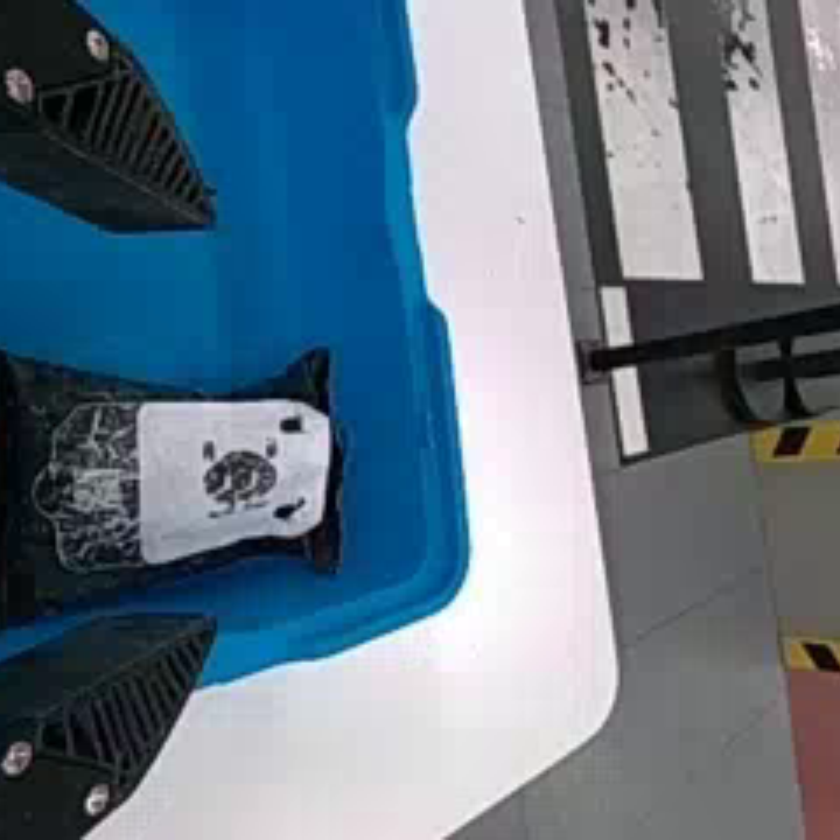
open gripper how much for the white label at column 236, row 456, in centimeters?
The physical width of the white label at column 236, row 456 comes out to 6 centimeters.

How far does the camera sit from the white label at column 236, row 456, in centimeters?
From the viewpoint of this photo, the white label at column 236, row 456 is 26 centimeters away.

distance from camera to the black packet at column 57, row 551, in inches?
From the lens, the black packet at column 57, row 551 is about 10 inches away.

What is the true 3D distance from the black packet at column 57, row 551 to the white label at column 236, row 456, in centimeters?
The distance of the black packet at column 57, row 551 from the white label at column 236, row 456 is about 6 centimeters.

